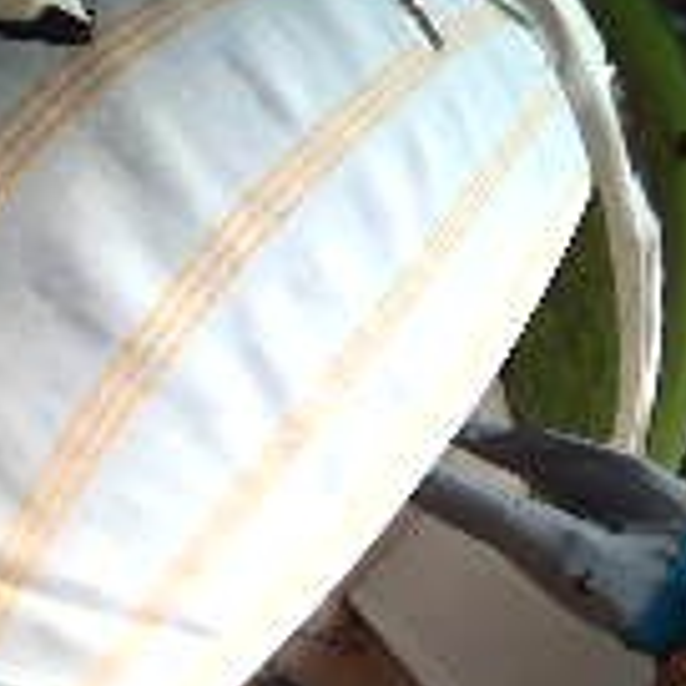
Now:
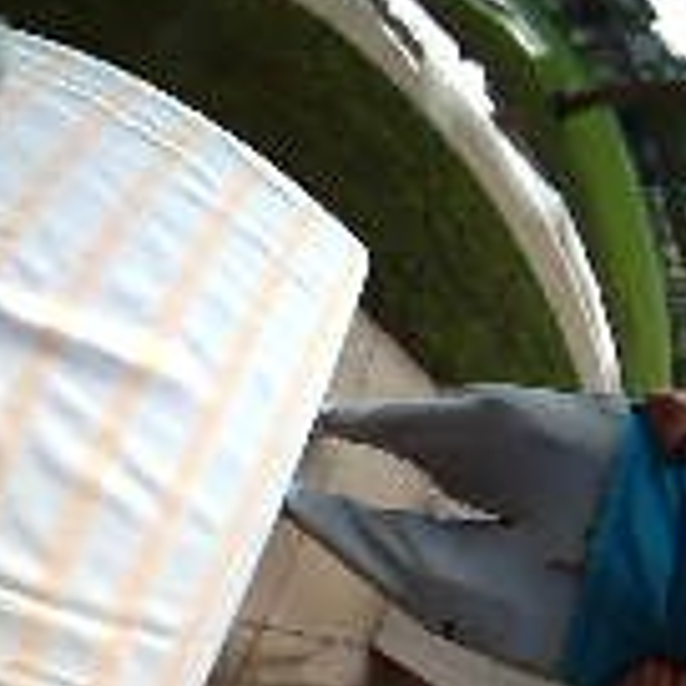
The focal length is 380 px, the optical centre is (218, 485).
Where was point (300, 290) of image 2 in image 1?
[538, 168]
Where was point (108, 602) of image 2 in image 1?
[131, 588]
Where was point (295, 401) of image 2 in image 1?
[497, 320]
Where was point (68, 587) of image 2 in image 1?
[59, 557]
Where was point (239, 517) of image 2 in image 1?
[376, 477]
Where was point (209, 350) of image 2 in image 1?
[430, 178]
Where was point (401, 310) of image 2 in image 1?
hidden
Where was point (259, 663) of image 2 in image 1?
hidden
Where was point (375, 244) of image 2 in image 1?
hidden
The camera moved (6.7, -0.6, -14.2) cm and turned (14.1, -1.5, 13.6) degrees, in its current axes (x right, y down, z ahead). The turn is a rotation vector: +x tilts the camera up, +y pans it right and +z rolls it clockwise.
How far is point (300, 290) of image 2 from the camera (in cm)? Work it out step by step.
Same point in image 1: (538, 168)
Lens distortion: too large to triangulate
Estimated depth ≈ 30.7 cm
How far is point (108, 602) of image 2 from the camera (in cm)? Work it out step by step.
Same point in image 1: (131, 588)
Lens distortion: small
Corrected for the turn = (131, 588) rotated by (-14.1, 1.5, -13.6) degrees = (174, 716)
Disparity in y = 716 - 602 = 114 px
Pixels from centre = 716 - 485 = 231 px
Depth = (focal length · move down - pixels from centre · move ahead) / disparity = (380 · (-0.6) - 231 · (-14.2)) / 114 = (-228 - (-3280.2)) / 114 = 3052.2 / 114 = 26.8 cm
